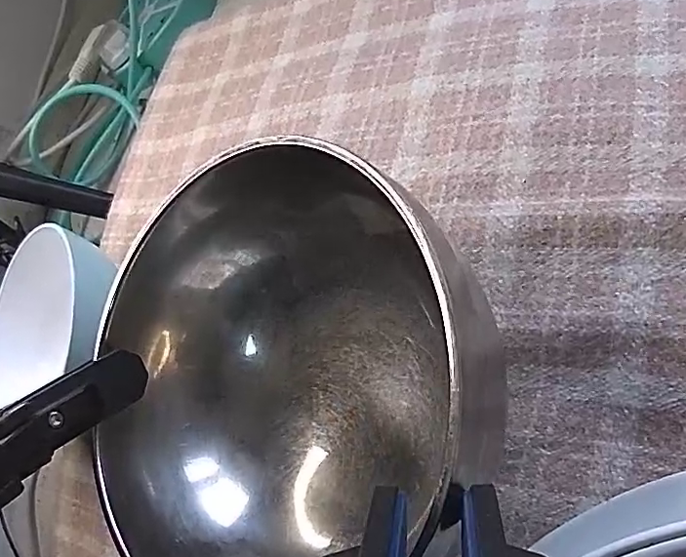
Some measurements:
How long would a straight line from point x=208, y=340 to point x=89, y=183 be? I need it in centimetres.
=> 29.1 centimetres
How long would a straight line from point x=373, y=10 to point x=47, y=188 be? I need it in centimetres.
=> 23.7 centimetres
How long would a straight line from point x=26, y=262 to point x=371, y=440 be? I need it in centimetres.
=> 23.2 centimetres
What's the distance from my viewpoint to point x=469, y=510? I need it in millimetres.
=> 104 millimetres
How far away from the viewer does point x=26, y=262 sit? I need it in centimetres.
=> 30.6 centimetres
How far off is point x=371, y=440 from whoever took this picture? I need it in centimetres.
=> 18.5 centimetres
